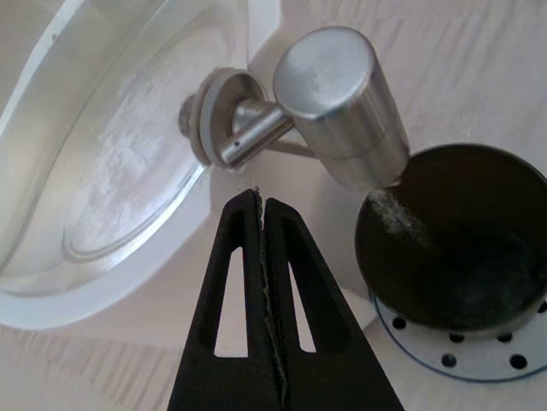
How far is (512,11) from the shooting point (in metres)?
0.400

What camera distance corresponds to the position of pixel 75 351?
19.04 inches

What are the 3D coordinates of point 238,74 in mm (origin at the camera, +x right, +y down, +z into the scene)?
(-12, -41, 157)

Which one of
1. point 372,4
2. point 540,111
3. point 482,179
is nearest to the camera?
point 482,179

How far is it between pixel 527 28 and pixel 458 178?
0.235 m

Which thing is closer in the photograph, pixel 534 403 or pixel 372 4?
pixel 534 403

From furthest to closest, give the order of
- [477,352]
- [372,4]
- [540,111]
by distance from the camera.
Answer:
[372,4], [540,111], [477,352]

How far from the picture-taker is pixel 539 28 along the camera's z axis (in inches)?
15.30

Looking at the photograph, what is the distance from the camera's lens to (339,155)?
0.432ft

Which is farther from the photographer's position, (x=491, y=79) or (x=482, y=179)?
(x=491, y=79)

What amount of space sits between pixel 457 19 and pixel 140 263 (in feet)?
1.167

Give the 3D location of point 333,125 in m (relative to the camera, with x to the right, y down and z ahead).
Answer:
(0.014, -0.019, 0.118)

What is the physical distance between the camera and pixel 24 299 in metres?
0.185

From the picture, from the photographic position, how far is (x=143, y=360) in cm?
44.3

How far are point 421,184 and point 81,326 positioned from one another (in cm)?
15.4

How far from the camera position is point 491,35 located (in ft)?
1.316

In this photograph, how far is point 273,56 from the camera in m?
0.179

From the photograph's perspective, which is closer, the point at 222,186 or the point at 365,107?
the point at 365,107

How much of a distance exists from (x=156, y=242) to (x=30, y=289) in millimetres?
62

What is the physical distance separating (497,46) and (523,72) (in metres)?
0.030

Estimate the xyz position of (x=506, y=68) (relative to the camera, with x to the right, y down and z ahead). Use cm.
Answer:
(17.0, -10.0, 39.0)

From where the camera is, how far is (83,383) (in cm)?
46.5

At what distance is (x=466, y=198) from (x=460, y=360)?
0.114m
